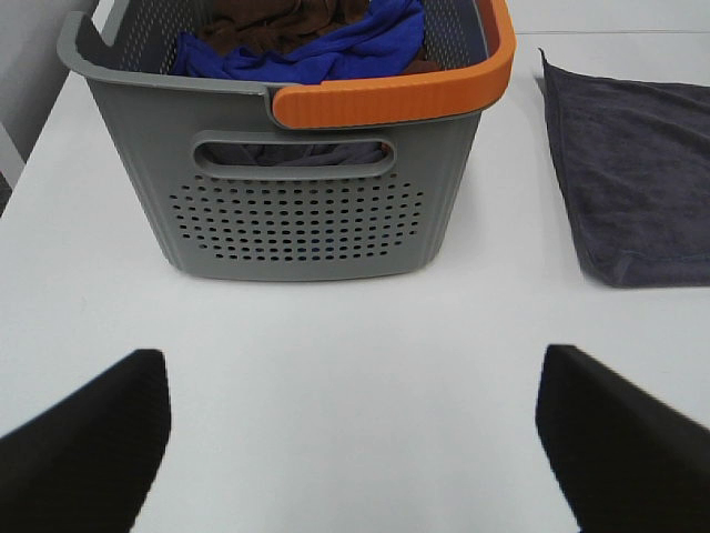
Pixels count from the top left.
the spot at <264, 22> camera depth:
22.9 in
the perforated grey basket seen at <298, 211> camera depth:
14.5 in
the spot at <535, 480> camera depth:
13.6 in
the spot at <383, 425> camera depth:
14.4 in
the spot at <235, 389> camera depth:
14.9 in
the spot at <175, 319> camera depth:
16.3 in
